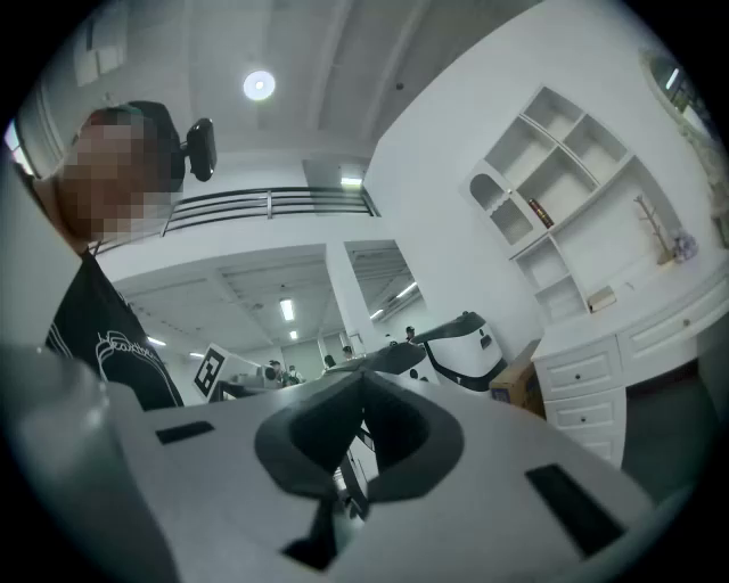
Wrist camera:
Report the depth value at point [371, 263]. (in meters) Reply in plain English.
The distance from the camera to point [371, 263] is 3.234 meters.
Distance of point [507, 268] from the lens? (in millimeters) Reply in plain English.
The depth of point [507, 268] is 1097 millimeters.
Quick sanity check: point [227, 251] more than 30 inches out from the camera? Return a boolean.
true
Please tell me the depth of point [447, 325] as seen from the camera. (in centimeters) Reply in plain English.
The range from the camera to point [447, 325] is 112.4 centimeters.
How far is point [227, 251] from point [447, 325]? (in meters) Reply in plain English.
The straight-line distance between point [227, 251] and point [447, 325] is 2.089 meters.
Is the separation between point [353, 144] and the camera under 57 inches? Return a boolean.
false
